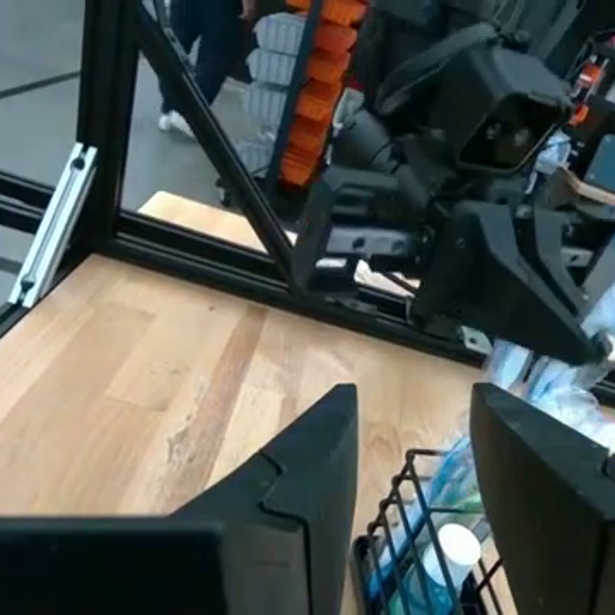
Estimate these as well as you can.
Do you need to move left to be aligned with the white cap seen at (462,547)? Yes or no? no
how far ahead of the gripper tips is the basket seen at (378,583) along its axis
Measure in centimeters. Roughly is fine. 15 centimeters
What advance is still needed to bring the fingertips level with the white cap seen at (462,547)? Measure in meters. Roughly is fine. 0.11 meters
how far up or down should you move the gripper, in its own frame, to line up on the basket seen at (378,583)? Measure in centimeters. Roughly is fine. down 21 centimeters
